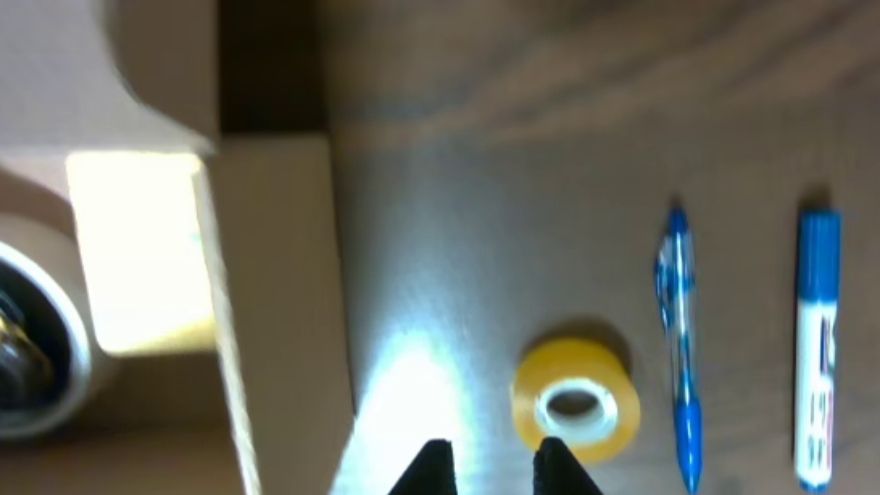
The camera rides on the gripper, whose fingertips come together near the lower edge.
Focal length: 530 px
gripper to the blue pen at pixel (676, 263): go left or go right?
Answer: Right
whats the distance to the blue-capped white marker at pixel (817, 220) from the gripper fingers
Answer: 18.6 cm
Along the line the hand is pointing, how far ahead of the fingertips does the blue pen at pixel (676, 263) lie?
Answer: 13.3 cm
